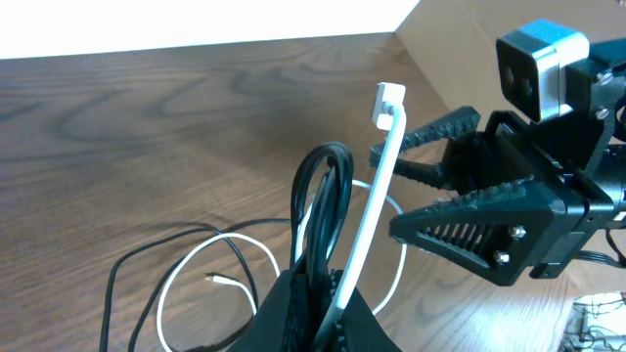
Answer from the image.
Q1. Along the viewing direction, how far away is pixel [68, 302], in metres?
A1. 0.297 metres

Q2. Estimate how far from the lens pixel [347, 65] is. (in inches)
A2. 27.5 inches

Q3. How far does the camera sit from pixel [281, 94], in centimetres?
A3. 55.6 centimetres

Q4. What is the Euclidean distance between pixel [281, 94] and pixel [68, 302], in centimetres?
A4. 40.7 centimetres

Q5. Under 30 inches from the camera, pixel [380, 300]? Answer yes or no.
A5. yes

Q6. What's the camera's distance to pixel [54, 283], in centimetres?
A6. 29.7 centimetres

